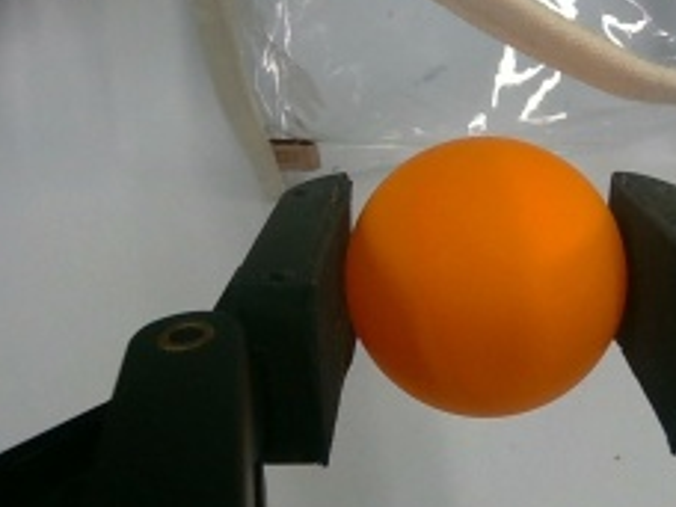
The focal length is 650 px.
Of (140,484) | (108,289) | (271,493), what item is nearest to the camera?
(140,484)

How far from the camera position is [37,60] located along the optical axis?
1.099 ft

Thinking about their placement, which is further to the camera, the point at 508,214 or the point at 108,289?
the point at 108,289

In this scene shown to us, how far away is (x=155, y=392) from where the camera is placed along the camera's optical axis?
0.222 ft

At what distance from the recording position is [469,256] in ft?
0.272

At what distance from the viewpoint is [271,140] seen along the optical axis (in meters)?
0.250

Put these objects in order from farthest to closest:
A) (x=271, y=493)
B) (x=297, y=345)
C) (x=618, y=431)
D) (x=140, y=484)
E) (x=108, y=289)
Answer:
(x=108, y=289)
(x=271, y=493)
(x=618, y=431)
(x=297, y=345)
(x=140, y=484)

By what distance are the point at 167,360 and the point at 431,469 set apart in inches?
9.18

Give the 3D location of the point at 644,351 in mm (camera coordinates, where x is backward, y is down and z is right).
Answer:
(-85, 14, 43)

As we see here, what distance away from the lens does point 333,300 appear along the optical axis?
8.7 centimetres

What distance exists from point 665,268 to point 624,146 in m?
0.226

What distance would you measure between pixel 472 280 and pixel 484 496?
22.5 cm

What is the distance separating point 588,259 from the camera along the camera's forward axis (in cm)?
8.3

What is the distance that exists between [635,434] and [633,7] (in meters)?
0.197

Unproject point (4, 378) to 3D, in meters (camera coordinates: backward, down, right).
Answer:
(-0.322, 0.057, -0.150)

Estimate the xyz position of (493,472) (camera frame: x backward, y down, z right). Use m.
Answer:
(-0.277, 0.096, 0.069)

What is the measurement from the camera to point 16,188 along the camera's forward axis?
1.084 ft

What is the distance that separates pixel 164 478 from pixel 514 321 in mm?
45

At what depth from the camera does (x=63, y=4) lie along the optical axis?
33.5cm

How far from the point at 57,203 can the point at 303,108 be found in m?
0.124

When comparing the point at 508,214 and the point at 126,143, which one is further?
the point at 126,143

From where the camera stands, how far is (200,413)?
6.4 centimetres
